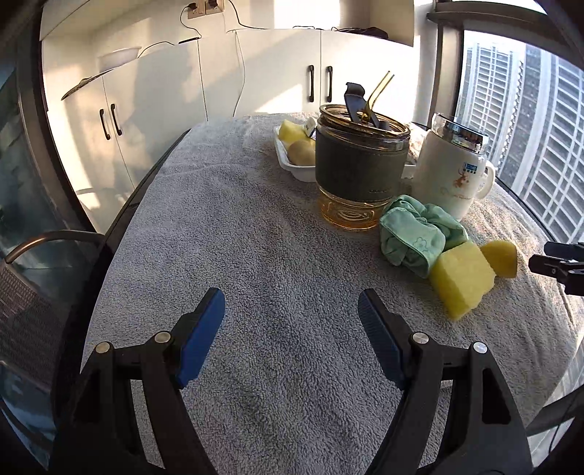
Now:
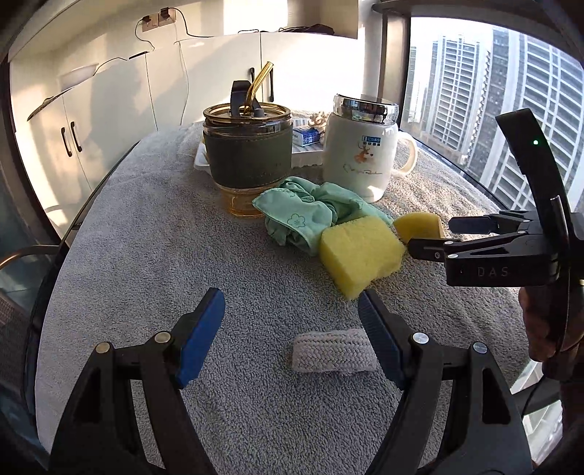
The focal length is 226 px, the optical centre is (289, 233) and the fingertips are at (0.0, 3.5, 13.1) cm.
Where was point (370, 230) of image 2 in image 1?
[475, 257]
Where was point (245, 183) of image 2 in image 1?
[361, 196]
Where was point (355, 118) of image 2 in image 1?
[454, 142]
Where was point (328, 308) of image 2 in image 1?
[439, 328]
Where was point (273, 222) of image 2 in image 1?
[397, 243]
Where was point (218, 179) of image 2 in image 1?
[327, 186]
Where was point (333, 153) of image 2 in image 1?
[430, 173]
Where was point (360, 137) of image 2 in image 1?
[461, 163]
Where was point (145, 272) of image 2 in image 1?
[240, 286]
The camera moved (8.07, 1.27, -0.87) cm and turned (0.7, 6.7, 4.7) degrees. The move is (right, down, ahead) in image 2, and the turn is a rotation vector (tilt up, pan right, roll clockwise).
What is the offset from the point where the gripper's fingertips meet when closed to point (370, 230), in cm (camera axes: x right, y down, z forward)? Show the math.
In image 1: (475, 257)
Lens distortion: too large to triangulate
Depth by eye ≈ 18.4 cm
Right of the camera ≈ 6.9 cm
Down from the camera ≈ -0.3 cm
Offset = (right, down, depth) − fingertips = (6.9, -0.3, 18.4) − (0.0, 3.5, 13.1) = (6.9, -3.8, 5.3) cm
Would the fingertips close on that exact spot? no
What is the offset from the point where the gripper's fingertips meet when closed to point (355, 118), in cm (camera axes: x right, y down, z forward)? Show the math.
In image 1: (454, 142)
Lens distortion: too large to triangulate
Depth by eye ≈ 20.4 cm
Right of the camera ≈ 6.8 cm
Down from the camera ≈ -11.9 cm
Offset = (right, down, depth) − fingertips = (6.8, -11.9, 20.4) − (0.0, 3.5, 13.1) = (6.8, -15.4, 7.3) cm
Would the fingertips close on that exact spot? no
